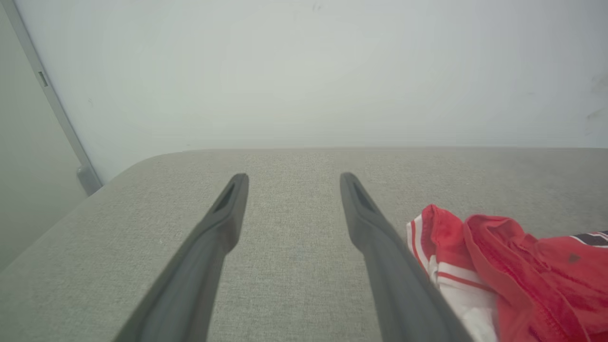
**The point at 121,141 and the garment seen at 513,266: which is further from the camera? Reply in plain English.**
It's the point at 121,141.

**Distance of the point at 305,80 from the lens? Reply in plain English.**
Close to 22.4 in.

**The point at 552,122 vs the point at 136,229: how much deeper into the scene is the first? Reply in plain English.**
11.9 in.

